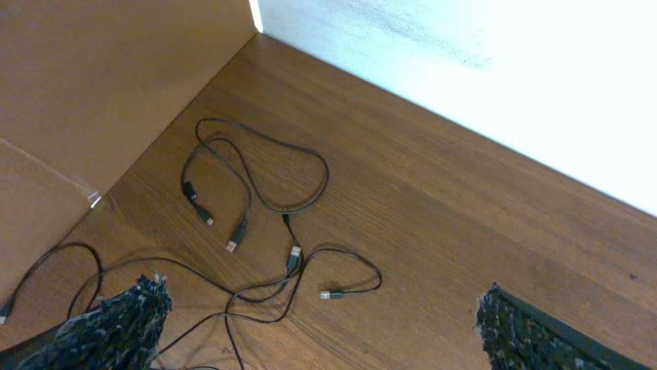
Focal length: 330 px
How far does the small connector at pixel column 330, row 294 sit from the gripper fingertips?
Approx. 37.6 centimetres.
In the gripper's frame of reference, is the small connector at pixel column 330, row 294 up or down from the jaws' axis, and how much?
26.1 centimetres down.
